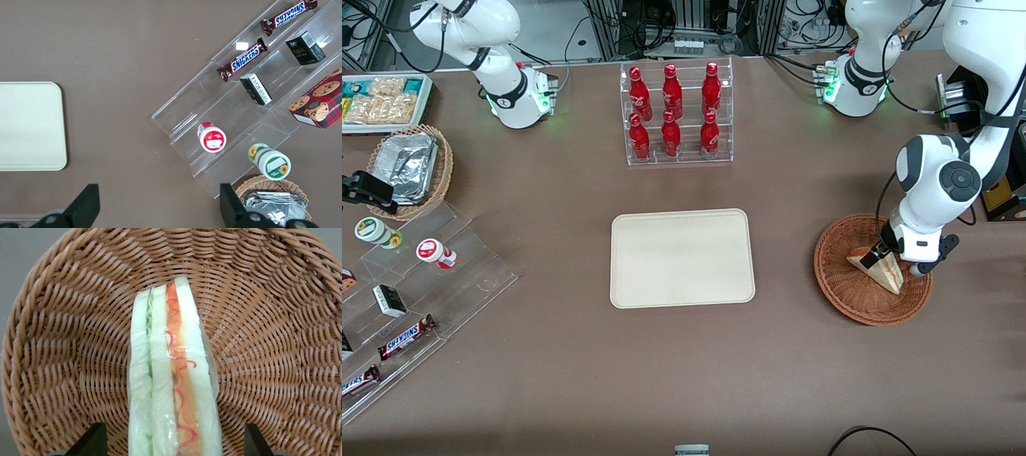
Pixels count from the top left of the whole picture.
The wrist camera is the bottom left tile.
Does the sandwich at [173, 403] lie closer than 3 cm to the tips of the claw? Return a boolean.
=> false
Side of the basket at [289, 343] with respect to the end effector: left or right?
=> right
how far in front of the tool tip is the basket at [289, 343], along the approach
Measure in cm. Digits only.
=> 6.9
For the basket at [289, 343], give the up-or-down offset from the gripper's boresight in the wrist image. Measure in cm. Digits only. Positive means down.
=> -5.1
